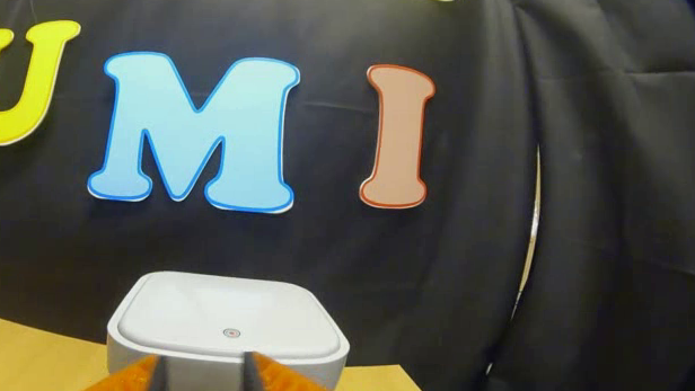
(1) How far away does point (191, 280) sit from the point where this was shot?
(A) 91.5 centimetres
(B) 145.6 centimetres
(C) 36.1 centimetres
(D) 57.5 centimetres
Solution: (C) 36.1 centimetres
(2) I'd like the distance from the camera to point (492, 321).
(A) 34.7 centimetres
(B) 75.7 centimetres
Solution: (B) 75.7 centimetres
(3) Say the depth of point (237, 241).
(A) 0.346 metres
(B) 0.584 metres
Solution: (B) 0.584 metres
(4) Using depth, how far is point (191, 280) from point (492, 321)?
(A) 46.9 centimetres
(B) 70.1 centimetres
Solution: (B) 70.1 centimetres
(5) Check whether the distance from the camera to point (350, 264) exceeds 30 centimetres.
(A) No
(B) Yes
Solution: (B) Yes
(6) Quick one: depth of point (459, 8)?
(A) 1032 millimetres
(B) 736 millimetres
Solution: (B) 736 millimetres
